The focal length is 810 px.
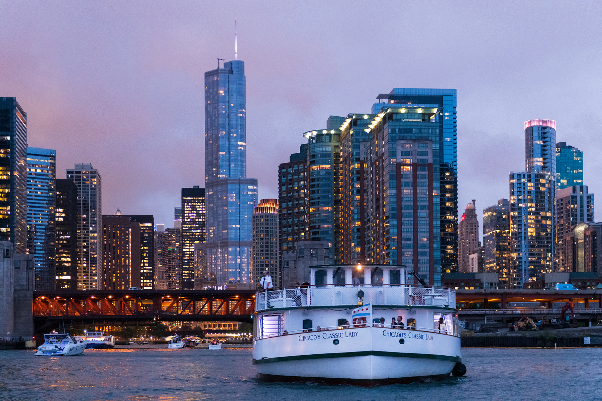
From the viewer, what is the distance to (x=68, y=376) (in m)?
71.2

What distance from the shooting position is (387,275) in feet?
179

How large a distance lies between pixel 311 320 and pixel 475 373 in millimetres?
21280

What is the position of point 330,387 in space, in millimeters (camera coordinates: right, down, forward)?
(1802, 11393, 49438)

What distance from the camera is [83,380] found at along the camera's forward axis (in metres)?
66.8

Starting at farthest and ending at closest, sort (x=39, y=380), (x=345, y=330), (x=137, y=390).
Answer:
(x=39, y=380)
(x=137, y=390)
(x=345, y=330)

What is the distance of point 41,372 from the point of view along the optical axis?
248 feet

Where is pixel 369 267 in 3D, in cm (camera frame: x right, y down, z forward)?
(452, 448, 5397)

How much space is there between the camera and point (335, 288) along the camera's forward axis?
2083 inches

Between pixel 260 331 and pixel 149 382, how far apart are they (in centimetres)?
1149

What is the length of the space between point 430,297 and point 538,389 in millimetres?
10621

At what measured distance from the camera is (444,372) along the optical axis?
53625 millimetres

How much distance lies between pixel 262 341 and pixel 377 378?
10809 millimetres

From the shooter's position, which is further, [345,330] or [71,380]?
[71,380]

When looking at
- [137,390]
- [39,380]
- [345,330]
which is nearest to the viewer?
[345,330]

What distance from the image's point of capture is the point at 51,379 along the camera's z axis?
67188mm

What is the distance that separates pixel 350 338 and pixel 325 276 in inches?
305

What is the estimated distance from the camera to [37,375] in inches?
2832

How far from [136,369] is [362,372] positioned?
125 ft

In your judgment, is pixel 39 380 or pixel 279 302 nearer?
pixel 279 302

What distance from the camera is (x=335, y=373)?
160ft

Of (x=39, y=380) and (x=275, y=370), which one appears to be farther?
(x=39, y=380)

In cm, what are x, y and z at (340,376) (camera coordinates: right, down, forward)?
(239, 1053, 4866)
